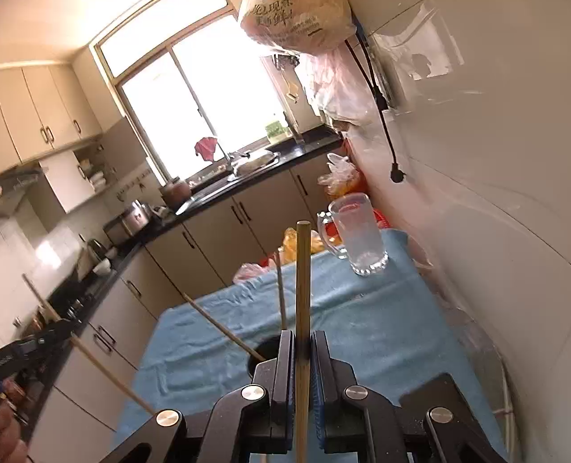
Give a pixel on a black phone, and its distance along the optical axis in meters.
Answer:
(445, 387), 0.261 meters

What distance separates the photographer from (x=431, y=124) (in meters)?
0.404

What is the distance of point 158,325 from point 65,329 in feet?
1.954

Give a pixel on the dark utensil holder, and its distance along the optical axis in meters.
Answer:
(270, 345), 0.358 meters

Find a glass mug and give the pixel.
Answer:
(358, 237)

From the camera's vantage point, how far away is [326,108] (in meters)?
0.656

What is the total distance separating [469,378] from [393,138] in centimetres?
57.0

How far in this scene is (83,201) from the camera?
5.040 feet

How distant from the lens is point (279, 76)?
1.698m

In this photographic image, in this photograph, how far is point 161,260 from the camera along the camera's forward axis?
5.708 ft

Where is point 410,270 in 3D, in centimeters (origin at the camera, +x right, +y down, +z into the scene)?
(24.3, 7.1, 49.1)

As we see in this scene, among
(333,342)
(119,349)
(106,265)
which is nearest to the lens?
(333,342)

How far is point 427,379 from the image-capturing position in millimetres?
290

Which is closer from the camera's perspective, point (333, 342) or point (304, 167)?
point (333, 342)

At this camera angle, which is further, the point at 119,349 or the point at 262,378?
the point at 119,349

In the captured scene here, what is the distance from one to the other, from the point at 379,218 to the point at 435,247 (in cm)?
29.4

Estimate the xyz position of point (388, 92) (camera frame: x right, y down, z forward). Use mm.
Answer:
(208, -299, 493)

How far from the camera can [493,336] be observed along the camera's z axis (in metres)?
0.395

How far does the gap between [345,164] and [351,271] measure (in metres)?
0.797

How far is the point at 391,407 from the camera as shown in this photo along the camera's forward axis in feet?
0.213
